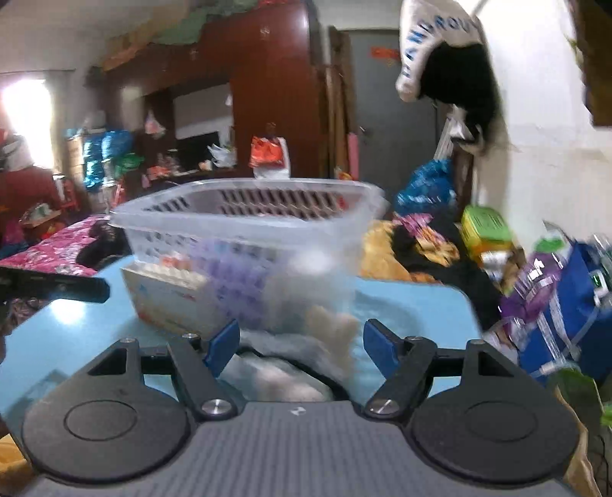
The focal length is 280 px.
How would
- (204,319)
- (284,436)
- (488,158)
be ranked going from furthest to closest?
1. (488,158)
2. (204,319)
3. (284,436)

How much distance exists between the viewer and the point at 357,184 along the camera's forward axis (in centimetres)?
31.7

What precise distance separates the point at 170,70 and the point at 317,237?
3.084 meters

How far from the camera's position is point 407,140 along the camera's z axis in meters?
2.288

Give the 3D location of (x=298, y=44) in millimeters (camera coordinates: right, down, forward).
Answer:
(-42, -1763, 1906)

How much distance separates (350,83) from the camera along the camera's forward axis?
223.5 cm

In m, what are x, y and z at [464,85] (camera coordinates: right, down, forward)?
(0.680, -0.718, 0.899)

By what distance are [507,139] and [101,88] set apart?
159.85 inches

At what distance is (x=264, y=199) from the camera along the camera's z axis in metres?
0.382

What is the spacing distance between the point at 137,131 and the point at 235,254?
10.698 feet

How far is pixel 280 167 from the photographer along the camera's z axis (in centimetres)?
230.0

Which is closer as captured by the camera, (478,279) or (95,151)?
(478,279)

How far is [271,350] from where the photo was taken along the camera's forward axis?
187mm

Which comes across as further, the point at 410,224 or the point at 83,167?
the point at 83,167

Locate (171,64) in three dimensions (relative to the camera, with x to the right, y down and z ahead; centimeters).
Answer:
(-134.6, -195.0, 217.8)

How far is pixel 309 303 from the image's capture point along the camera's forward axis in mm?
225

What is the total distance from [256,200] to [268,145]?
2068 mm

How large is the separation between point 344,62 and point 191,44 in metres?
1.508

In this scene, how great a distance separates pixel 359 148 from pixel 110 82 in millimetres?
3063

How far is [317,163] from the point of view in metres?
2.285

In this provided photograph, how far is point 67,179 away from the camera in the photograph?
7.888 ft

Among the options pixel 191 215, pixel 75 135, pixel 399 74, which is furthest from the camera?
pixel 75 135

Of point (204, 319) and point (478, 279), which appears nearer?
point (204, 319)
